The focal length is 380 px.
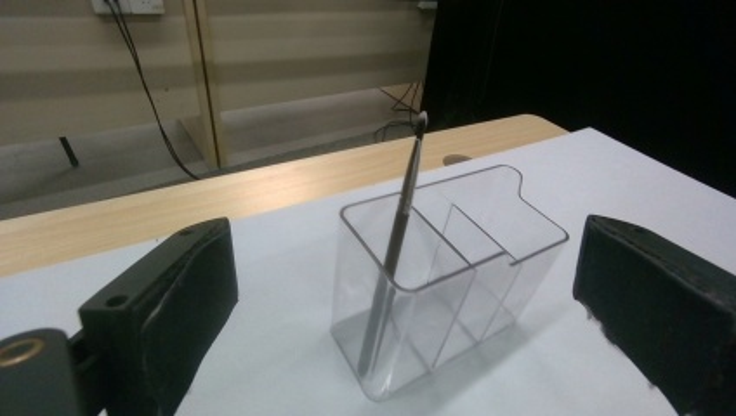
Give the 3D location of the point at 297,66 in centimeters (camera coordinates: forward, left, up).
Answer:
(147.4, 27.8, 55.6)

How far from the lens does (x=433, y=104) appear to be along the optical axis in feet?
4.760

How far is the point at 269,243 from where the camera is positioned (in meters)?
0.305

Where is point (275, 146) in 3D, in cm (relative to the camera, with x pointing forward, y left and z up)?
(167.5, 41.5, 27.5)

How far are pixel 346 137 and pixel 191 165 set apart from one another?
72.8cm

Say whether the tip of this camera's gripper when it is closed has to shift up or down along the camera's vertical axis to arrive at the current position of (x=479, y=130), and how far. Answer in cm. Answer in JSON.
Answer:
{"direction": "up", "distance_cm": 12.5}

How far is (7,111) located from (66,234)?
1.055 meters

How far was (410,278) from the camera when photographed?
241mm

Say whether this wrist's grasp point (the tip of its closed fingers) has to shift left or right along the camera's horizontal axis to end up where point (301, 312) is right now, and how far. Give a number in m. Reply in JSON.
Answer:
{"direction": "left", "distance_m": 0.056}

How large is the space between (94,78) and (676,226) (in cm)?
138.3

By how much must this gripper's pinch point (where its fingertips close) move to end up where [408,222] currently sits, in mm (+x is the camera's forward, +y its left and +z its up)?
(96, -13, -1)

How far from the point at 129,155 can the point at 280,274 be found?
1581 mm

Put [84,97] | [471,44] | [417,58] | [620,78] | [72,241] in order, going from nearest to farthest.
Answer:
[72,241] < [620,78] < [84,97] < [471,44] < [417,58]

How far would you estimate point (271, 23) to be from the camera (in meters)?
1.316

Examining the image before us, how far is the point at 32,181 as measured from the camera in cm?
134.7

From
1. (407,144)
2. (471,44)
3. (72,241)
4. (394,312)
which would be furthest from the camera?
(471,44)

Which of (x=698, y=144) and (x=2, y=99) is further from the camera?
(x=2, y=99)

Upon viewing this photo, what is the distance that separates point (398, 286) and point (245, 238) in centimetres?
18.7

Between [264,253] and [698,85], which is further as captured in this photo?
[698,85]

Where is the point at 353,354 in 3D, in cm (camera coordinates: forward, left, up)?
(22.0, 0.9, -8.6)

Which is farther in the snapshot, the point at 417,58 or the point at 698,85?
the point at 417,58

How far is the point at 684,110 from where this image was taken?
879mm

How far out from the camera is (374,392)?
0.696 feet

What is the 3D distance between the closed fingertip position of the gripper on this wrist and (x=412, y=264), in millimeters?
119

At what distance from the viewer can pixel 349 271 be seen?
0.195 metres

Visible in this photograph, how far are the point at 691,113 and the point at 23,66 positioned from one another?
1.673m

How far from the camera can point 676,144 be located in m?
0.910
